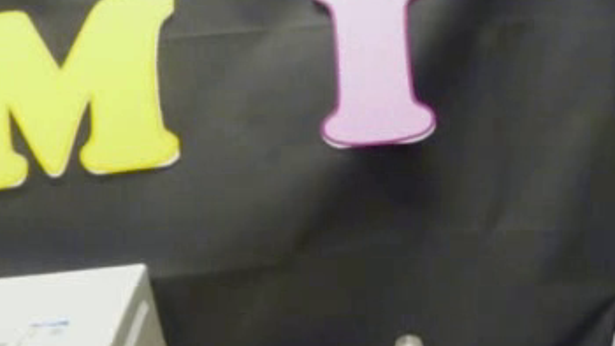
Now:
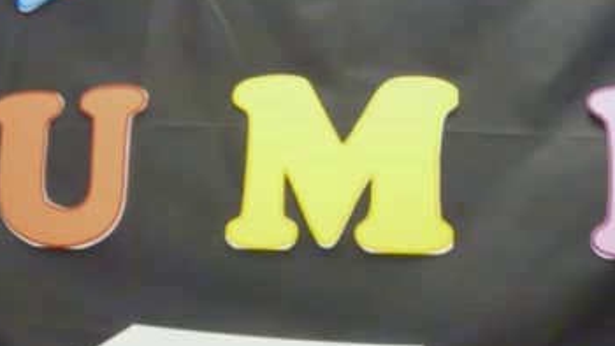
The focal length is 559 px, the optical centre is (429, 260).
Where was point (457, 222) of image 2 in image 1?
[181, 130]
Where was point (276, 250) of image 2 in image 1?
[10, 188]
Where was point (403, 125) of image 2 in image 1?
[118, 40]
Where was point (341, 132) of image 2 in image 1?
[58, 58]
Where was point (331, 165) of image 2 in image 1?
[51, 93]
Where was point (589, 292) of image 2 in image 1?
[329, 186]
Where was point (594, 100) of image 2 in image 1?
out of view
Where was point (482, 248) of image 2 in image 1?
[210, 154]
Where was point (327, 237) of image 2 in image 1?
[55, 166]
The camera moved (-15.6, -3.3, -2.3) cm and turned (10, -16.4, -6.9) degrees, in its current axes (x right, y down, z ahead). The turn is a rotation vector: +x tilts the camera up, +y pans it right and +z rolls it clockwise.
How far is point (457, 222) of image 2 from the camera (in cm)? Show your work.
Same point in image 1: (181, 130)
Lens distortion: too large to triangulate
Depth by eye ≈ 82.9 cm
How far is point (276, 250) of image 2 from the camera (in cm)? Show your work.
Same point in image 1: (10, 188)
Lens distortion: too large to triangulate
Depth by eye ≈ 83.9 cm
